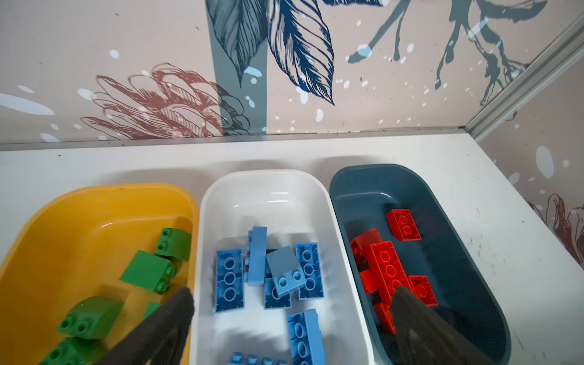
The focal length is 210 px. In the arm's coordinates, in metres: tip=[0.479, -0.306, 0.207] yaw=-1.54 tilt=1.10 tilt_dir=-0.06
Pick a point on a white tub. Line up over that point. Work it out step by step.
White tub: pixel (262, 173)
Spot straight below the gripper: (262, 322)
Error right in the picture: about -0.014 m
Error up in the picture: about 0.156 m
Picture right, in the arm's axes = (cos(yaw), sin(yaw)) = (cos(-1.54), sin(-1.54)) = (0.031, -1.000)
Picture up, in the arm's axes = (-sin(yaw), cos(yaw)) = (1.000, 0.031)
Move = error right * picture right + error up * picture up = -0.014 * (0.031, -1.000) + 0.156 * (1.000, 0.031) = (0.156, 0.019) m
Target = tip + move = (0.479, -0.306) + (0.156, 0.019) = (0.635, -0.287) m
Distance to move = sqrt(0.156^2 + 0.019^2) = 0.157 m
Lined up before the move (within 0.02 m)? 0.157 >= 0.02, so no
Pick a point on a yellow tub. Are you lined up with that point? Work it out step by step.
Yellow tub: pixel (95, 196)
Spot straight below the gripper: (262, 322)
Error right in the picture: about -0.204 m
Error up in the picture: about 0.111 m
Picture right, in the arm's axes = (cos(yaw), sin(yaw)) = (cos(-1.54), sin(-1.54)) = (0.031, -1.000)
Picture up, in the arm's axes = (-sin(yaw), cos(yaw)) = (1.000, 0.031)
Move = error right * picture right + error up * picture up = -0.204 * (0.031, -1.000) + 0.111 * (1.000, 0.031) = (0.105, 0.207) m
Target = tip + move = (0.479, -0.306) + (0.105, 0.207) = (0.584, -0.099) m
Distance to move = sqrt(0.105^2 + 0.207^2) = 0.232 m
Lined up (within 0.02 m)? 0.232 >= 0.02, so no
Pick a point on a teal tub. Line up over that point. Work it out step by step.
Teal tub: pixel (379, 169)
Spot straight below the gripper: (262, 322)
Error right in the picture: about 0.169 m
Error up in the picture: about 0.187 m
Picture right, in the arm's axes = (cos(yaw), sin(yaw)) = (cos(-1.54), sin(-1.54)) = (0.031, -1.000)
Picture up, in the arm's axes = (-sin(yaw), cos(yaw)) = (1.000, 0.031)
Move = error right * picture right + error up * picture up = 0.169 * (0.031, -1.000) + 0.187 * (1.000, 0.031) = (0.192, -0.163) m
Target = tip + move = (0.479, -0.306) + (0.192, -0.163) = (0.671, -0.469) m
Distance to move = sqrt(0.192^2 + (-0.163)^2) = 0.252 m
Lined up before the move (within 0.02 m)? 0.252 >= 0.02, so no
